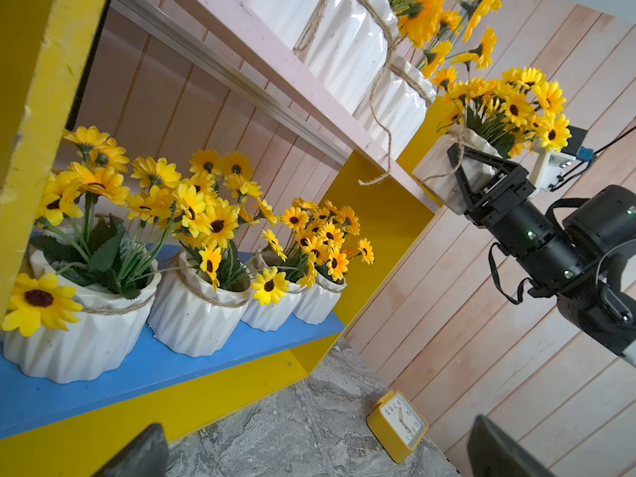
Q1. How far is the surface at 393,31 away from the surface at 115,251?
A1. about 0.274m

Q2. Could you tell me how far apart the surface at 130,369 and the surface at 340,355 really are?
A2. about 0.576m

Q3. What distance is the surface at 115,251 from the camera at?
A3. about 0.221m

